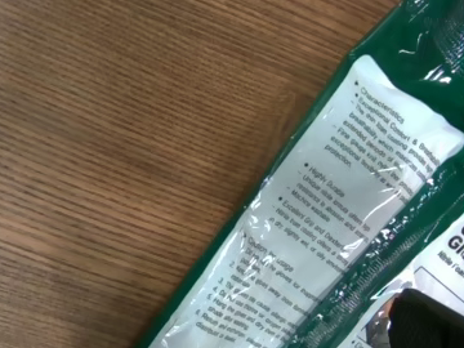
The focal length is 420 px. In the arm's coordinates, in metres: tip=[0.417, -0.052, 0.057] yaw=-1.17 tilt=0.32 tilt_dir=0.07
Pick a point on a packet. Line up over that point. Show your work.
Packet: pixel (419, 195)
Spot straight below the gripper: (151, 229)
Offset right in the picture ≈ 0.098 m
Offset up in the picture ≈ 0.016 m
Picture right, in the arm's axes = (cos(yaw), sin(yaw)) = (cos(-1.17), sin(-1.17)) = (0.390, -0.921)
Picture up, in the arm's axes = (-sin(yaw), cos(yaw)) = (0.921, 0.390)
Move = offset right × picture right + offset up × picture up = 0.098 × (0.390, -0.921) + 0.016 × (0.921, 0.390) = (0.053, -0.084) m
Goal = tip + move = (0.417, -0.052) + (0.053, -0.084) = (0.470, -0.136) m
Distance to move = √(0.053² + (-0.084)²) = 0.099 m
Lined up already (within 0.02 m)? 0.099 ≥ 0.02, so no
